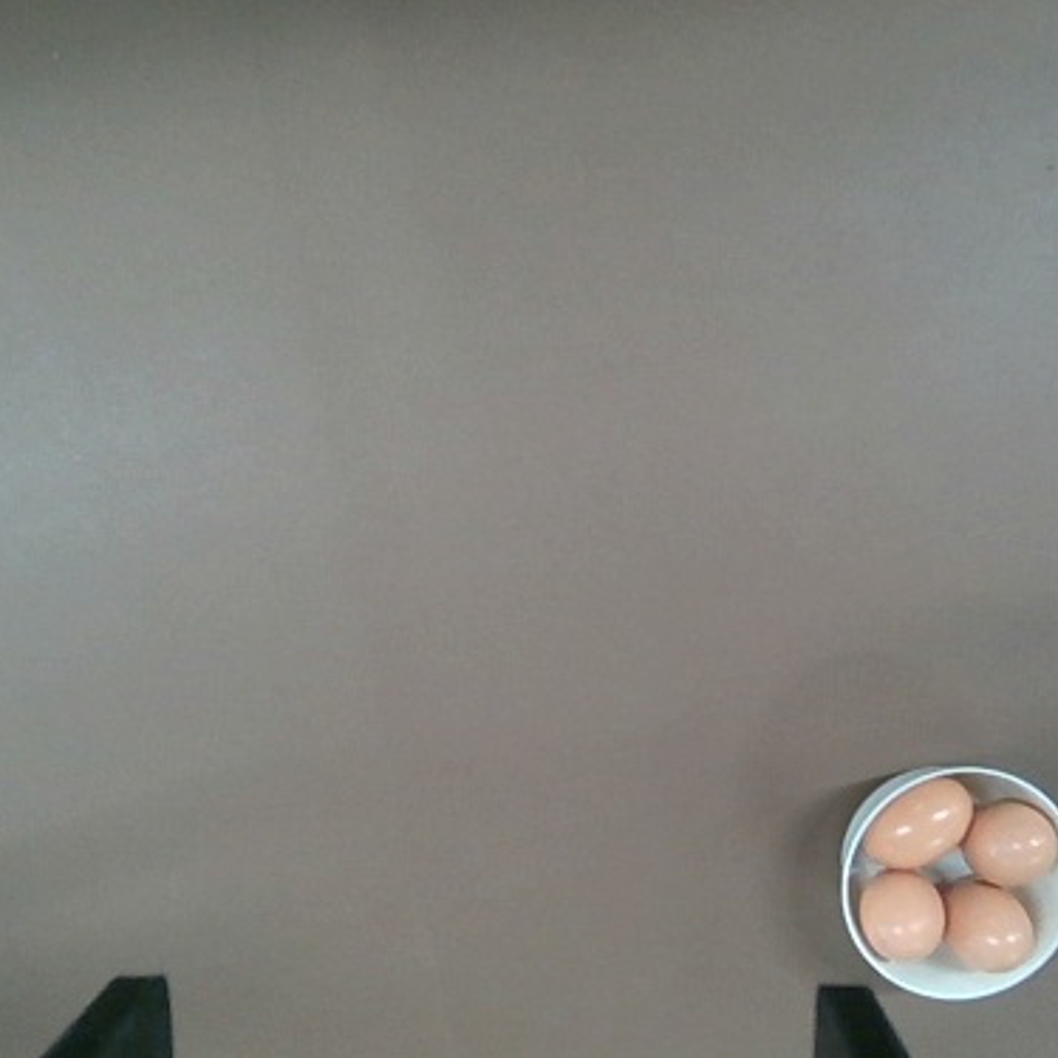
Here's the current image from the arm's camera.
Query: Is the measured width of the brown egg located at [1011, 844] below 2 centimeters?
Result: Nope.
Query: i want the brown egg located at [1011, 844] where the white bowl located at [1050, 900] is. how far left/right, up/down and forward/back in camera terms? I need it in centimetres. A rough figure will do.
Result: Right by 3 centimeters, down by 3 centimeters, forward by 2 centimeters.
